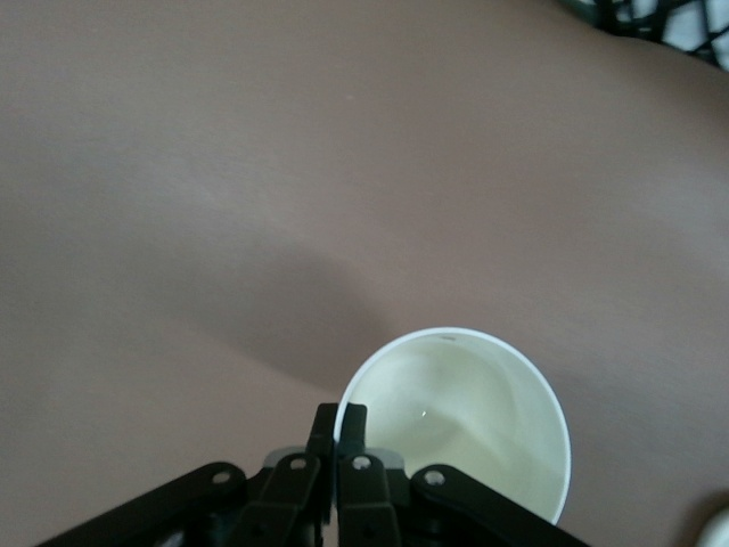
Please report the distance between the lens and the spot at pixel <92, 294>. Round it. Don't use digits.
Eleven inches.

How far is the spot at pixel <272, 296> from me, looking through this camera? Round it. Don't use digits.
Eleven inches.

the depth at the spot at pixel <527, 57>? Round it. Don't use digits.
Eleven inches.

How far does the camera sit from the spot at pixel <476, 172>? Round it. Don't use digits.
Eleven inches.

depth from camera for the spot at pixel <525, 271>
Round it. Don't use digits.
Eleven inches.

